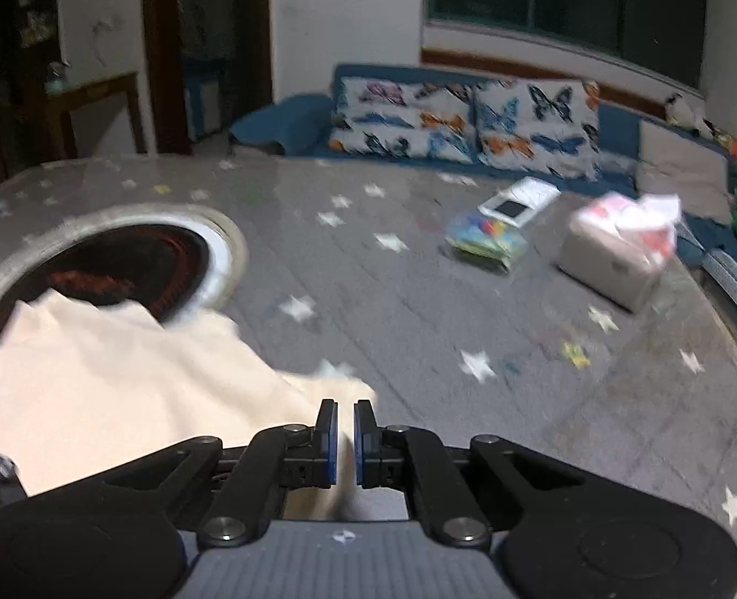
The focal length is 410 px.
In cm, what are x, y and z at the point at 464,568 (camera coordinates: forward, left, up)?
(4.7, -1.4, -3.7)

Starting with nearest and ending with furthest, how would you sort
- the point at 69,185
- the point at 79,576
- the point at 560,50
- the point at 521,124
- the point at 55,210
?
1. the point at 79,576
2. the point at 55,210
3. the point at 69,185
4. the point at 521,124
5. the point at 560,50

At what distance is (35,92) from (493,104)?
3171mm

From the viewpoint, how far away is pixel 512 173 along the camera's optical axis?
1.55 meters

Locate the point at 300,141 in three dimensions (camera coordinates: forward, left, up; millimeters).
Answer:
(1421, 245, 587)

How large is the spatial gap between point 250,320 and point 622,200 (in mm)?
347

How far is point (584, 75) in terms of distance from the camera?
189.2cm

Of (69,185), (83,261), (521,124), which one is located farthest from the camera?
(521,124)

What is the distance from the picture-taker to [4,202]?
477 millimetres

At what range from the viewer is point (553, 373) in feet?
0.77

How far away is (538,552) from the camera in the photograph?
47 millimetres

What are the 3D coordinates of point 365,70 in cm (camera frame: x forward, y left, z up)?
(172.5, 0.0, 109.1)

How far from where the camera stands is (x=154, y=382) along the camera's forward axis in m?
0.20

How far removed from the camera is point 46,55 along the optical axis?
72.87 inches

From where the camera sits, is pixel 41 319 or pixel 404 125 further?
pixel 404 125

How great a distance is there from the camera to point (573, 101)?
151.8cm

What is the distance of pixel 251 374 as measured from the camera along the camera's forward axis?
0.641 feet

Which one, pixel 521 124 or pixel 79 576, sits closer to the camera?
pixel 79 576

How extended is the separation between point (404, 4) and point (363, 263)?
1911 mm

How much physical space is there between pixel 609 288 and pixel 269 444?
1.012 ft

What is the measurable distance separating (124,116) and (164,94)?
306 millimetres

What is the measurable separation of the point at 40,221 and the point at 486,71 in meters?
2.13

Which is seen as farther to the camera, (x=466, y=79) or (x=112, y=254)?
(x=466, y=79)
